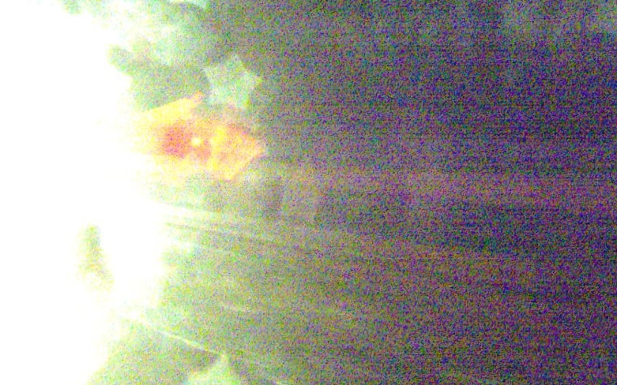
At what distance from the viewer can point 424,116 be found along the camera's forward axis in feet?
80.1

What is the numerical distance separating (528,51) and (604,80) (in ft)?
8.82

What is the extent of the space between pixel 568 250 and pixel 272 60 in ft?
30.5

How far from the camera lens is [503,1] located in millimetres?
21550

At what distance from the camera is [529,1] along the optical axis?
2469 centimetres

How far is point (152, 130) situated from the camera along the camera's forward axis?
8016 cm

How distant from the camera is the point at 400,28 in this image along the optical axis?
23913 millimetres

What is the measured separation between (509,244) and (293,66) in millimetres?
6550

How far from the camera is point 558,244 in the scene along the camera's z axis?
21.0m

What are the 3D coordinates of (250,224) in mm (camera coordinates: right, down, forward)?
(-1153, 639, 17457)

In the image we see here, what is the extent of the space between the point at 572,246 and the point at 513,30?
722 cm

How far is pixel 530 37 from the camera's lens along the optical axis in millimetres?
22887

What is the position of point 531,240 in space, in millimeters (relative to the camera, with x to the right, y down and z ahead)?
(5779, 1246, 19983)

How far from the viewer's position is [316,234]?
14646 mm

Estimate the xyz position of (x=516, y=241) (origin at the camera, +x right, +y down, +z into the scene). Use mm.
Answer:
(5358, 1273, 19949)

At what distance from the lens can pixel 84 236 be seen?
36.3 feet

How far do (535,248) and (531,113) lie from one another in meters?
4.77
